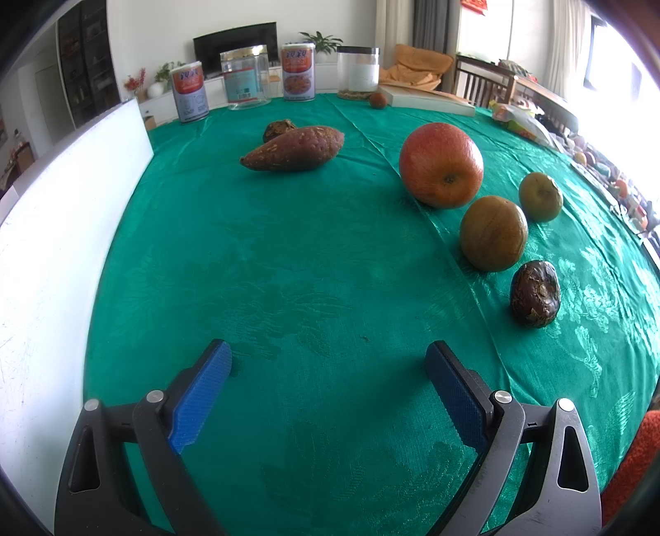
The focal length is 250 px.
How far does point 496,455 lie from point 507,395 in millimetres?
30

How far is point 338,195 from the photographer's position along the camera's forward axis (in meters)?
0.194

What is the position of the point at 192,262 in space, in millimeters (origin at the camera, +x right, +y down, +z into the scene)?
(-89, -6, 151)

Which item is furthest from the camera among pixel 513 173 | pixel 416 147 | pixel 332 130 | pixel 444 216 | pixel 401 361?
pixel 513 173

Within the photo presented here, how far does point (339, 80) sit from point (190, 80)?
11.15 inches

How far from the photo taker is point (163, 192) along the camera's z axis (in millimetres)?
209

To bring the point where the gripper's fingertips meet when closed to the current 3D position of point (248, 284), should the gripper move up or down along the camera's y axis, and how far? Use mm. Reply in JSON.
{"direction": "up", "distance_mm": 28}

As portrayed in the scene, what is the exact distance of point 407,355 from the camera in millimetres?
115

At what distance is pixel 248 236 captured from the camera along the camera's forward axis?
0.166 m

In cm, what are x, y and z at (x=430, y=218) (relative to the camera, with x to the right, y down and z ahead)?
(7.8, -4.0, 17.8)

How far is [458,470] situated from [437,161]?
0.590 ft

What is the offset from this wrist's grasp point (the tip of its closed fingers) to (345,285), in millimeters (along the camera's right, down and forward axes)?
(11, -27, 10)

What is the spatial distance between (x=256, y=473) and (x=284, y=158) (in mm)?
217

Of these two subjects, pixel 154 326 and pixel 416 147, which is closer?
pixel 154 326

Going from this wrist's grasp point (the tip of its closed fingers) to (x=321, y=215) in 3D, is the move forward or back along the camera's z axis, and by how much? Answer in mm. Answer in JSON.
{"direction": "forward", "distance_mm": 48}

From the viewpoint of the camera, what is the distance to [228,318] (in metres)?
0.127

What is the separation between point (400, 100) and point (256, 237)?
407mm

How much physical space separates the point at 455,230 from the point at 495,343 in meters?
0.091

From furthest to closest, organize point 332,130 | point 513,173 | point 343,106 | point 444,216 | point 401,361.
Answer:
point 343,106 → point 513,173 → point 332,130 → point 444,216 → point 401,361

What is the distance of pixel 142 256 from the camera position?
156 millimetres

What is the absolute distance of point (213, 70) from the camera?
1.824m

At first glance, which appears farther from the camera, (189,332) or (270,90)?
(270,90)

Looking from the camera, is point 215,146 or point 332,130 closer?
point 332,130

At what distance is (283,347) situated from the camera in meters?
0.118

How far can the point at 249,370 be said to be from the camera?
110 millimetres

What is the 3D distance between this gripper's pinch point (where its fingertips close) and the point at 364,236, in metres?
0.072

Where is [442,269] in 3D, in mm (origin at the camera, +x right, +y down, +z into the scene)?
(73, -1, 147)
